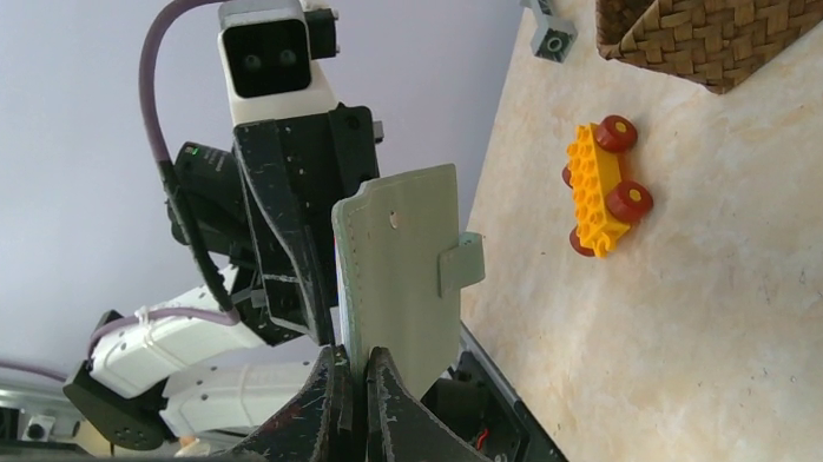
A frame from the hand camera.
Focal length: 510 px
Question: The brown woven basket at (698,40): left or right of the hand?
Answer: right

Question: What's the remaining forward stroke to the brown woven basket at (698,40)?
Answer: 0.184 m

